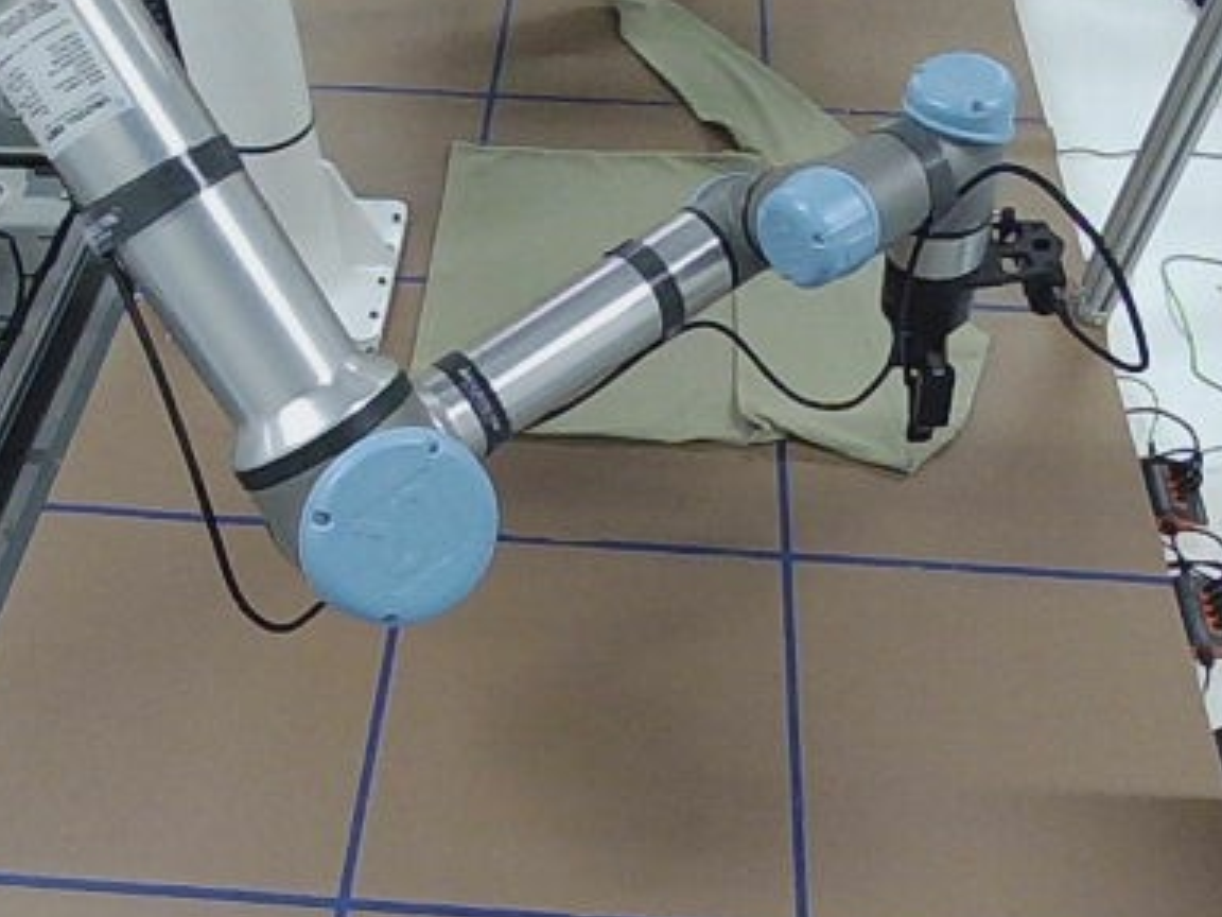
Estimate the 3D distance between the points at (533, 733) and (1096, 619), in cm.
58.4
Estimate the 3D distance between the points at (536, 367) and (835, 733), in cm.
49.1
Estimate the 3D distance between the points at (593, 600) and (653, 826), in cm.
25.2
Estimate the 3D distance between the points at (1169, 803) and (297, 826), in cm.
79.5
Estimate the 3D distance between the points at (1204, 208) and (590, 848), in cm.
138.5
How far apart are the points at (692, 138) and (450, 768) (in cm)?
101.2
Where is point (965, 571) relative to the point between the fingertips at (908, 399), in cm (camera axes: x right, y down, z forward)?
10.6, 15.5, 16.1
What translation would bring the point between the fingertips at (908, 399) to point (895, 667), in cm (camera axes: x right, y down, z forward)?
1.5, 24.9, 9.4
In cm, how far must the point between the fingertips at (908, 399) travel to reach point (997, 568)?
26.8
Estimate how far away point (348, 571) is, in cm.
65.2
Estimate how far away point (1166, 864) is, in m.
1.042
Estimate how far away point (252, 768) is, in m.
1.093
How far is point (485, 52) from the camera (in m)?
1.778
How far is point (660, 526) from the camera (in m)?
1.260
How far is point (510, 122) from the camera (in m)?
1.674
